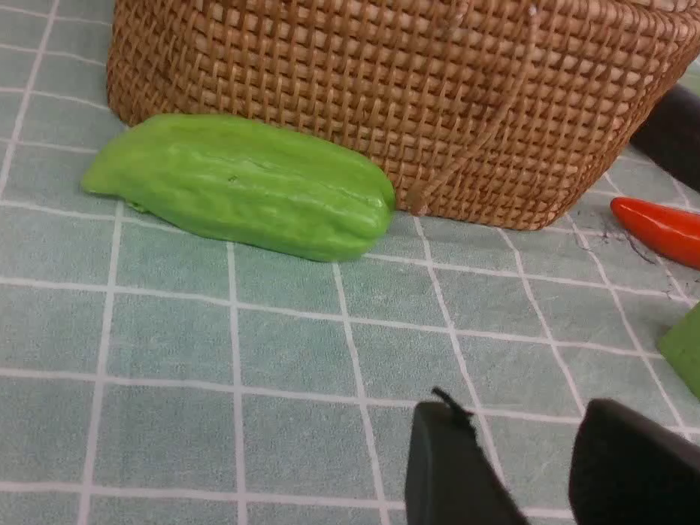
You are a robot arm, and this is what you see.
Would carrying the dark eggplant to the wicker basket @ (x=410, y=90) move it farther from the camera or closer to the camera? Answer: closer
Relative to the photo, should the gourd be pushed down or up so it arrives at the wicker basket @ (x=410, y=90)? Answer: up
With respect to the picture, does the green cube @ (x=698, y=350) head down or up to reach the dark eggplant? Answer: up
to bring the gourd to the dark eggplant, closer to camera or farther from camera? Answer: farther
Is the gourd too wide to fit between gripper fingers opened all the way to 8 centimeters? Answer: no
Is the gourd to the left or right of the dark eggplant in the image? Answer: left
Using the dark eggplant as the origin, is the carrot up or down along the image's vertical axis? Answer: down
